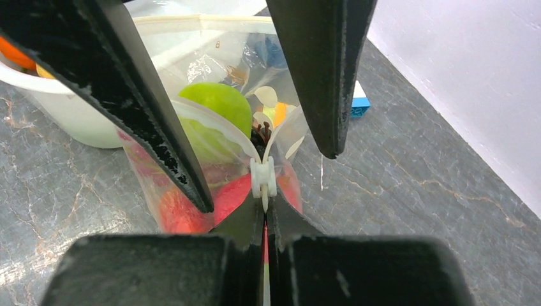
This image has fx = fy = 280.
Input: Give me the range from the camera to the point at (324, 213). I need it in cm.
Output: 38.2 centimetres
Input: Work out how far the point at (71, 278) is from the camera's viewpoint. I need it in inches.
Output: 1.2 inches
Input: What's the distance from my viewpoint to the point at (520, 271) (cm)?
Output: 41.2 centimetres
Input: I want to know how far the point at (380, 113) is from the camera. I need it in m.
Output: 0.508 metres
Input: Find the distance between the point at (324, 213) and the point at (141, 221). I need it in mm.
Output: 234 millimetres
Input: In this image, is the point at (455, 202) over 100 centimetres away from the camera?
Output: no
